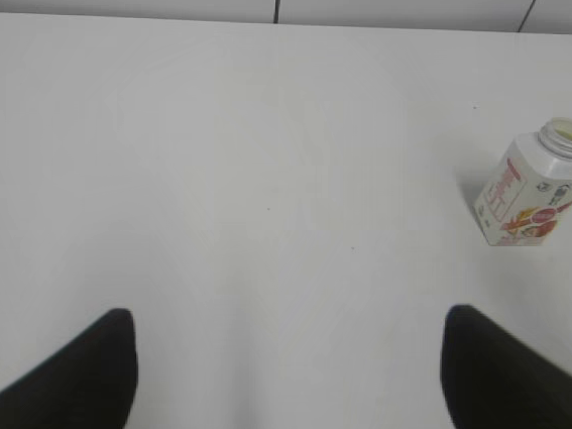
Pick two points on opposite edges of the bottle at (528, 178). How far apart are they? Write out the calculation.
Physical size ≈ 6.3 cm
Edges: (502, 158), (568, 209)
Size in the image = √((568 − 502)² + (209 − 158)²) = 83 px
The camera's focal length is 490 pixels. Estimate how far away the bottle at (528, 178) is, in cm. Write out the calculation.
Depth = focal length × physical size / size in the image = 490 × 6.3 / 83 = 37.2 cm
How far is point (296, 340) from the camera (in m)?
0.355
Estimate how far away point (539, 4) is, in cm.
68.6
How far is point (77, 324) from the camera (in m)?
0.351
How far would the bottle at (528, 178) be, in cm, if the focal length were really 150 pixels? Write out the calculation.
Depth = focal length × physical size / size in the image = 150 × 6.3 / 83 = 11.4 cm
